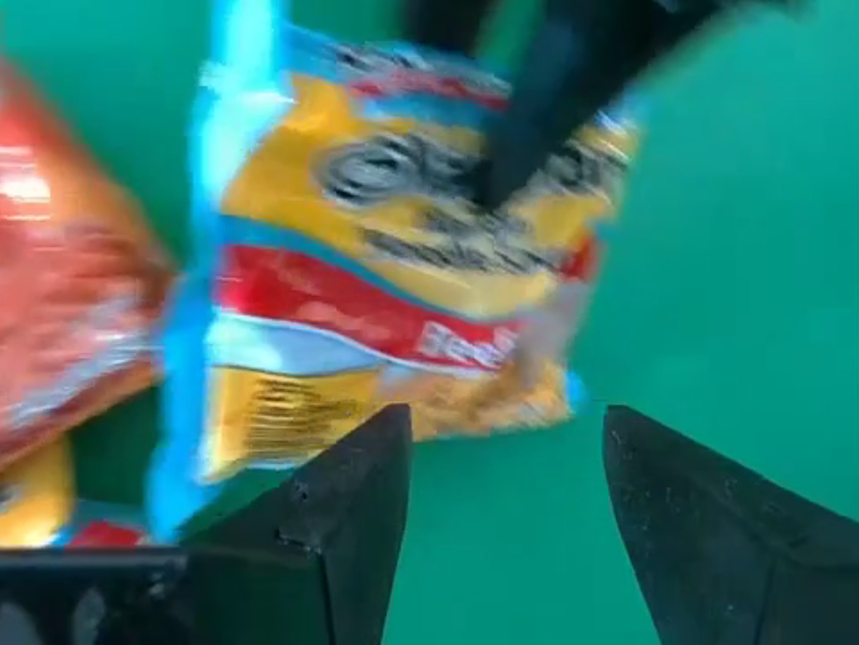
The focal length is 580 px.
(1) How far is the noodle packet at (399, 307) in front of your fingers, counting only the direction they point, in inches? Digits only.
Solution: 1.3
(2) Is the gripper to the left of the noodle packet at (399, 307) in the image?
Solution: no
